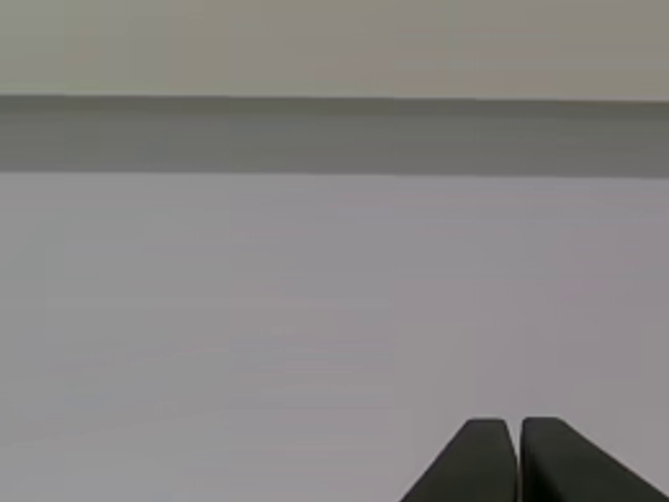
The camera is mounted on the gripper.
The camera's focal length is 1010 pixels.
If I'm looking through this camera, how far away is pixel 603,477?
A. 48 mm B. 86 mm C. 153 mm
B.
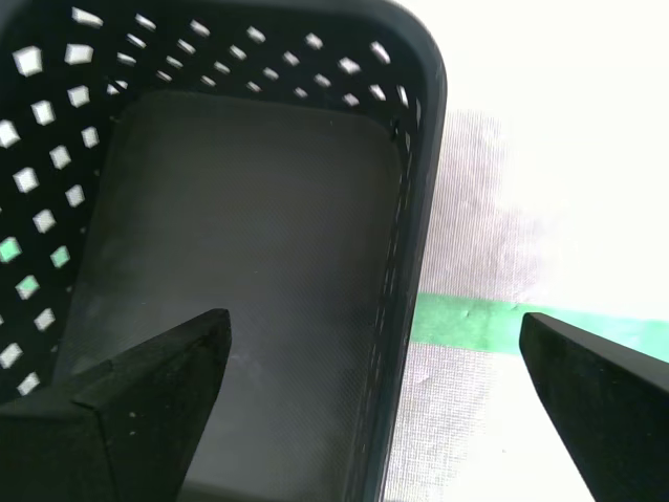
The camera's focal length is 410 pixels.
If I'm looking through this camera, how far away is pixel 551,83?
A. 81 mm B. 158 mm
B.
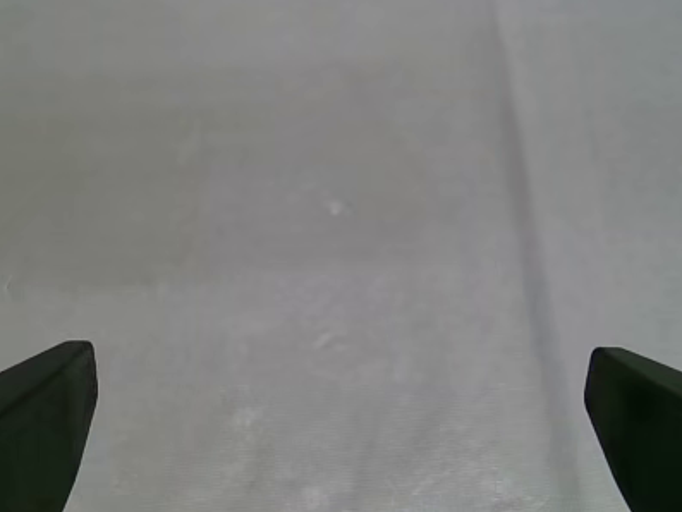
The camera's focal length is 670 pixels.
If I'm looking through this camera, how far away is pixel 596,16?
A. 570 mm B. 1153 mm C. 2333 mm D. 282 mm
D.
